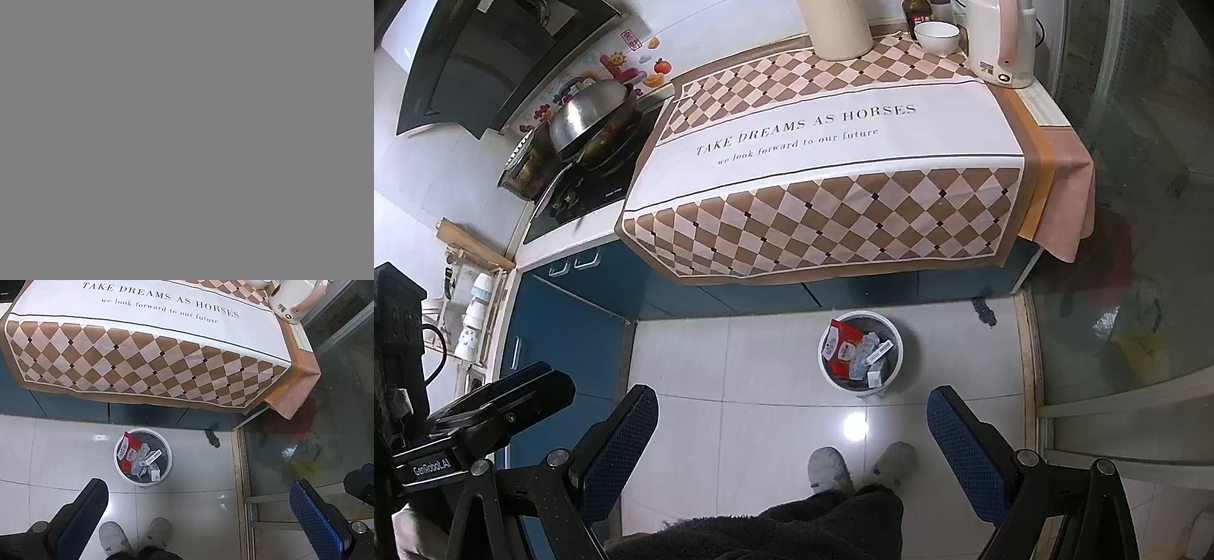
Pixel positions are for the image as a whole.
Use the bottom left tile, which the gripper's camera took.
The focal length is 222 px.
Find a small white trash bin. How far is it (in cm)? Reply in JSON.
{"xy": [167, 459], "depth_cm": 89.4}
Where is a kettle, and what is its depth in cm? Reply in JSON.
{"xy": [298, 295], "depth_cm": 60.9}
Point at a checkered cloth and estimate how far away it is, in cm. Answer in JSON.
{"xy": [159, 330], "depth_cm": 48.9}
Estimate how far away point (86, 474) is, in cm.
92.4
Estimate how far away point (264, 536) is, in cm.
106.7
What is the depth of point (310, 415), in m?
0.86
